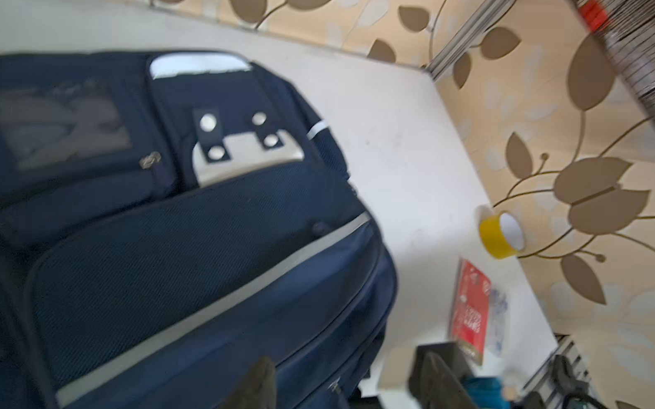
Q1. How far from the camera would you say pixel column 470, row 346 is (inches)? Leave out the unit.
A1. 17.3

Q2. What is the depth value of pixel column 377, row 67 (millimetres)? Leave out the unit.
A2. 654

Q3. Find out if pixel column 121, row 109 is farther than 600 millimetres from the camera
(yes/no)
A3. no

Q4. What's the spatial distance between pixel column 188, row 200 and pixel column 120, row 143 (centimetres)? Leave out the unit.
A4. 8.8

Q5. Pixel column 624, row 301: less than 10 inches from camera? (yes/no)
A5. no

